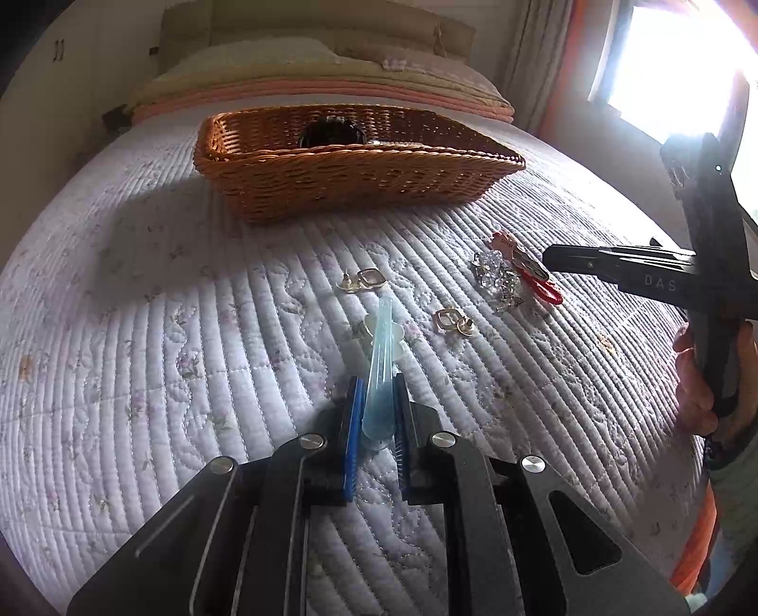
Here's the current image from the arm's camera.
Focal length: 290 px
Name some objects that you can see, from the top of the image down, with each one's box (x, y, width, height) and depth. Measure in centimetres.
- folded blanket: [133, 78, 380, 46], 62.4 cm
- brown wicker basket: [194, 104, 331, 119], 13.0 cm
- black round object: [298, 116, 68, 32], 21.2 cm
- gold earring: [357, 268, 31, 21], 17.0 cm
- gold earring: [337, 271, 24, 22], 16.3 cm
- gold earring: [433, 307, 31, 24], 16.0 cm
- gold earring: [456, 317, 20, 20], 15.6 cm

